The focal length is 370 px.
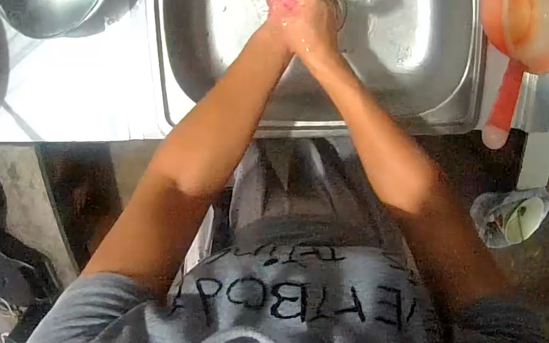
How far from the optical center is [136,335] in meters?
0.202

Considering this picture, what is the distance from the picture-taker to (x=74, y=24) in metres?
0.431

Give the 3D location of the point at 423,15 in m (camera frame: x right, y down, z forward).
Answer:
(0.279, -0.278, 0.597)

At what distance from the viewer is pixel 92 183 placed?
139.6 cm

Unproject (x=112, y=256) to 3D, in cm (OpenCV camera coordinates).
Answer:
(-12.8, 7.1, 27.2)

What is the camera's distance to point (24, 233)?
1017mm

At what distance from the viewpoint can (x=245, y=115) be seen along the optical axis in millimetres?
405

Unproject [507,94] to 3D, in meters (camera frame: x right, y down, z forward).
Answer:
(0.323, -0.094, 0.427)

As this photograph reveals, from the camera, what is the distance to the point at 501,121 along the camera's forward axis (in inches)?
17.14

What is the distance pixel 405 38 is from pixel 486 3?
209 millimetres

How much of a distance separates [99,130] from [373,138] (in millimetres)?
450

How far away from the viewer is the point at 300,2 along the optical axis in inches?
15.75

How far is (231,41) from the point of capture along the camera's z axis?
639mm

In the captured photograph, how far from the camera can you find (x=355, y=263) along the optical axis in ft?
0.924
